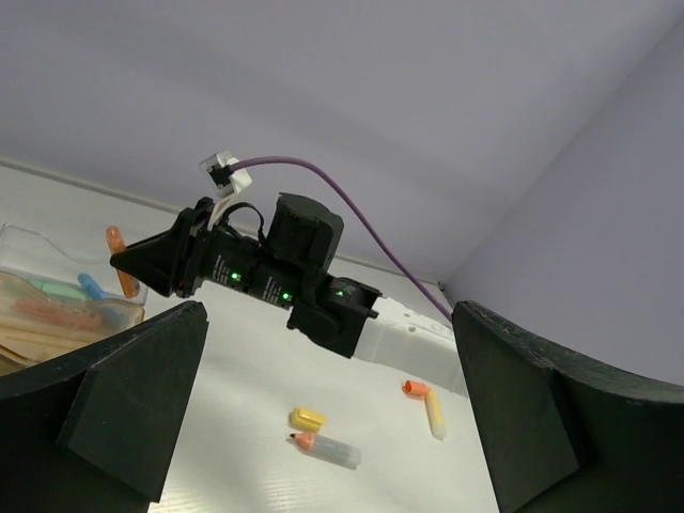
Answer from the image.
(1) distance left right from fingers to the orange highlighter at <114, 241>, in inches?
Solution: Left 9.5 inches
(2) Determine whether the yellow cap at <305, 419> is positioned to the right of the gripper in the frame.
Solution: No
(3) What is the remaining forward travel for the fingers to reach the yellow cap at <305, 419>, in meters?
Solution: 0.102 meters
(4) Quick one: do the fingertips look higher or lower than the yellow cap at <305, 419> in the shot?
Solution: Higher
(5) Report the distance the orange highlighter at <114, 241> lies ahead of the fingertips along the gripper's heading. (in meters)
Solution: 0.219 meters
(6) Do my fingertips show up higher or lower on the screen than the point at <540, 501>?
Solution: Higher
